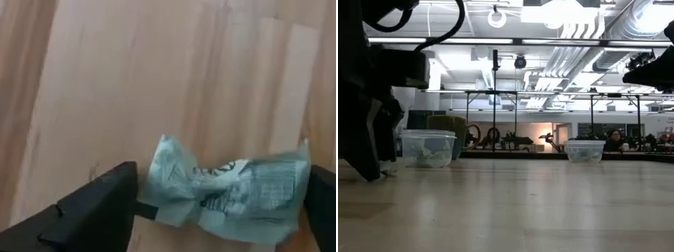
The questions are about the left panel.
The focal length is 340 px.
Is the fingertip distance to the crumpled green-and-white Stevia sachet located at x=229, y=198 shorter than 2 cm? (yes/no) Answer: Yes
